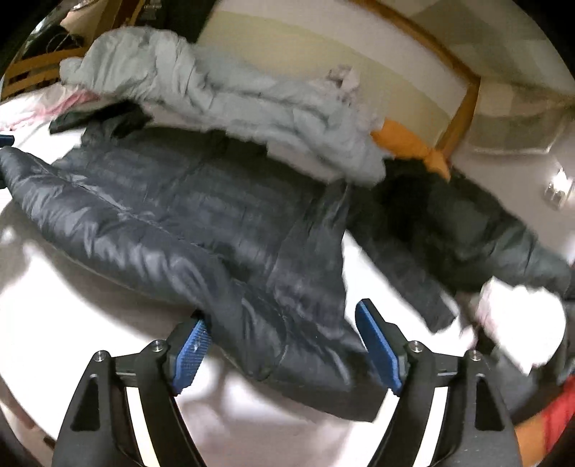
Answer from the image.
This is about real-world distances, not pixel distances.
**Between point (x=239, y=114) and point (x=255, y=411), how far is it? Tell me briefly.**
Around 30.4 inches.

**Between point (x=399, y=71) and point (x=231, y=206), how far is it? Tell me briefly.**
Around 45.5 inches.

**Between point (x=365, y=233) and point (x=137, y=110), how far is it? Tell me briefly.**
Around 26.9 inches.

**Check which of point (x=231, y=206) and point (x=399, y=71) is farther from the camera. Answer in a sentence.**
Point (x=399, y=71), it's more distant.

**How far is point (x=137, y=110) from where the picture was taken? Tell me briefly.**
Roughly 17.1 inches from the viewpoint.

